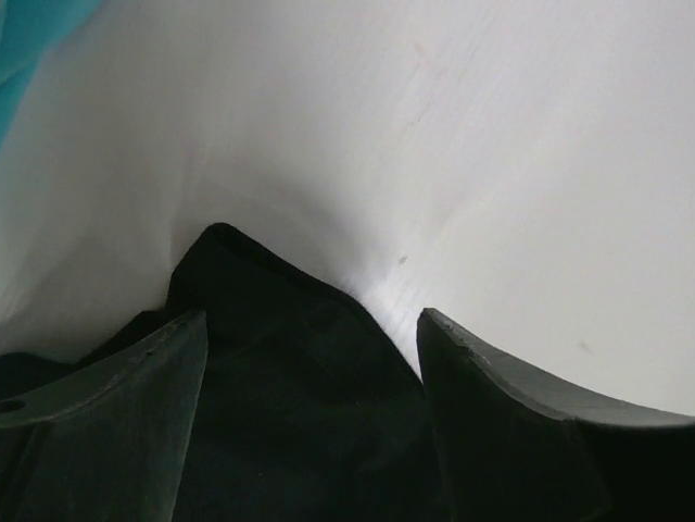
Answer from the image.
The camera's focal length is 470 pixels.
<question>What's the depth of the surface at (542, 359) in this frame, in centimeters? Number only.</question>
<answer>21.2</answer>
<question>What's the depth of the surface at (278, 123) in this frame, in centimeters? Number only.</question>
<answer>13.8</answer>
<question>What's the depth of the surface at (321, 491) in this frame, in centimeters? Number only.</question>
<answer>19.1</answer>
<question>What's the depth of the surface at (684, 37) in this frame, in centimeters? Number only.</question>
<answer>18.2</answer>
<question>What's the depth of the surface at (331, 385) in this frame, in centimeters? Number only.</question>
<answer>17.5</answer>
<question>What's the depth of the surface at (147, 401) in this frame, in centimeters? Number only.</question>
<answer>9.3</answer>
